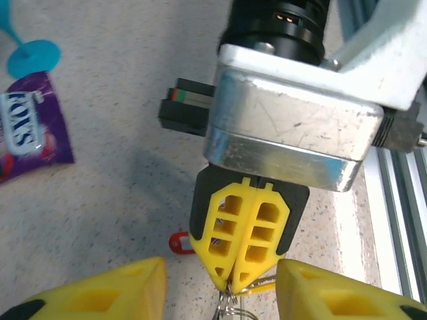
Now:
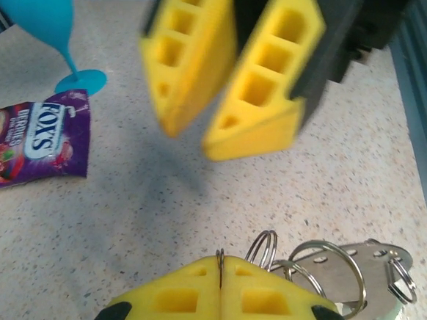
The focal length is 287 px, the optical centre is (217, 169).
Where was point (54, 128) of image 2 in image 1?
[29, 119]
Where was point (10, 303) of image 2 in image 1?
[48, 278]
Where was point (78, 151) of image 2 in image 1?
[60, 138]
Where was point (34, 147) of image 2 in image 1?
[17, 143]
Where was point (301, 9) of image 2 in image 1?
moved
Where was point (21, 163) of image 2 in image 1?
[10, 160]
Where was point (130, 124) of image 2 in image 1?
[101, 101]
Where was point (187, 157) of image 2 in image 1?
[163, 129]
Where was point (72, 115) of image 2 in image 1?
[40, 101]
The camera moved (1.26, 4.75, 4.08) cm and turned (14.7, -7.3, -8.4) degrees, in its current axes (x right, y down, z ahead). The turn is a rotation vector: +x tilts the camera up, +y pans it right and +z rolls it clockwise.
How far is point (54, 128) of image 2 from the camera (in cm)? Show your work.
Same point in image 1: (29, 119)
Lens distortion: small
Without the rotation = (29, 119) rotated by (-14.7, 7.3, 8.4) degrees = (84, 172)
Shift in y = 172 - 128 = 44 px
Pixels from centre = 172 - 169 = 3 px
Depth = (focal length × move down - pixels from centre × move ahead) / shift = (287 × 4.75 - 3 × 4.08) / 44 = (1363.25 - 12.24) / 44 = 1351.01 / 44 = 30.7 cm
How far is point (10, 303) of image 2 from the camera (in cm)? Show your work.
Same point in image 1: (48, 278)
Lens distortion: small
Without the rotation = (48, 278) rotated by (-14.7, 7.3, 8.4) degrees = (57, 335)
Shift in x = 57 - 10 = 47 px
Pixels from centre = 57 - 217 = -160 px
Depth = (focal length × move right - pixels from centre × move ahead) / shift = (287 × 1.26 - (-160) × 4.08) / 47 = (361.62 - (-652.8)) / 47 = 1014.42 / 47 = 21.6 cm
